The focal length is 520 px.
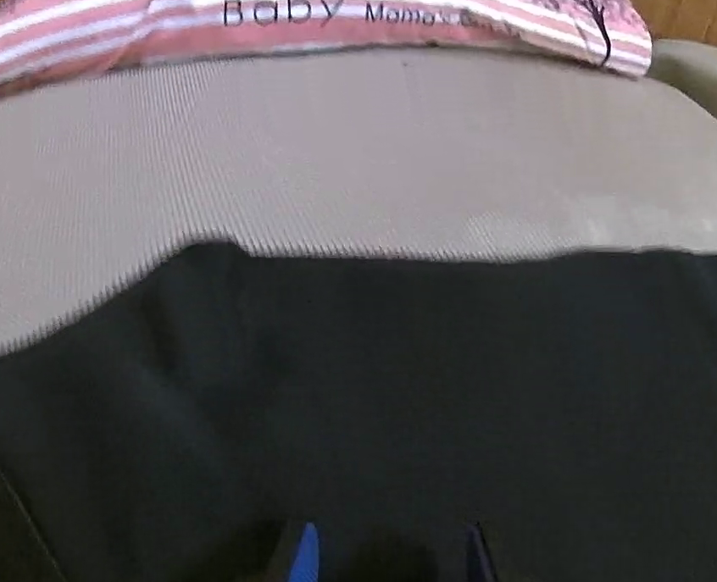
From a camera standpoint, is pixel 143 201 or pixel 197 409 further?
pixel 143 201

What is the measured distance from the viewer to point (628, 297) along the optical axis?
24.7 cm

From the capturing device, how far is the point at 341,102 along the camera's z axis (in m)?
0.350

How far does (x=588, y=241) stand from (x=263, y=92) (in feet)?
0.778

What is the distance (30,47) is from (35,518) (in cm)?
36.5

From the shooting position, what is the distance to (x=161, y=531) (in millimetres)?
123

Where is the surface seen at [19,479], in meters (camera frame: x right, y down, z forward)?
(-0.100, 0.049, 0.122)

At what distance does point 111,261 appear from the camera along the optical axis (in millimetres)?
222

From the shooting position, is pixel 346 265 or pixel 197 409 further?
pixel 346 265

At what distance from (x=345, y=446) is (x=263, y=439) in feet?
0.086

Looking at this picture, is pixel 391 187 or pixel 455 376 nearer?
pixel 455 376

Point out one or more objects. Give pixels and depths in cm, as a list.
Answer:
- grey mat (300,181): 27.7 cm
- black pants (470,401): 18.5 cm
- rolled pink striped cloth (300,11): 37.9 cm

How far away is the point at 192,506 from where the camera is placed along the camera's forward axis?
0.428 ft

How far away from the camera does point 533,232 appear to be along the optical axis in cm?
27.5

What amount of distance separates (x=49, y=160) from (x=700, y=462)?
38.5 centimetres

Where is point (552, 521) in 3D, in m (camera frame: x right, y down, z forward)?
(0.067, 0.077, 0.157)

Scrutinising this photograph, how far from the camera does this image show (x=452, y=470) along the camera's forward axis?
0.161m

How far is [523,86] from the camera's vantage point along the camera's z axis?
43.2 centimetres
